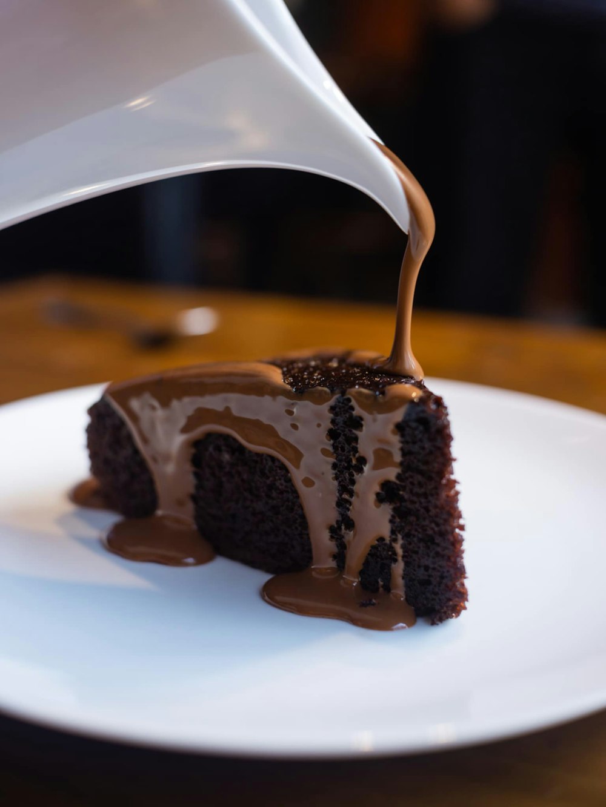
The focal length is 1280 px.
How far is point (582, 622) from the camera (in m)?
0.339
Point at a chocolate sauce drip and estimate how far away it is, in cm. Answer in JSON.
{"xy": [409, 269], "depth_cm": 36.6}
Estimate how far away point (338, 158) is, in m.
0.331
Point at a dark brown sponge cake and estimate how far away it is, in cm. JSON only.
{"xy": [275, 507], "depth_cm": 38.9}
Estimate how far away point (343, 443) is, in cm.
36.9
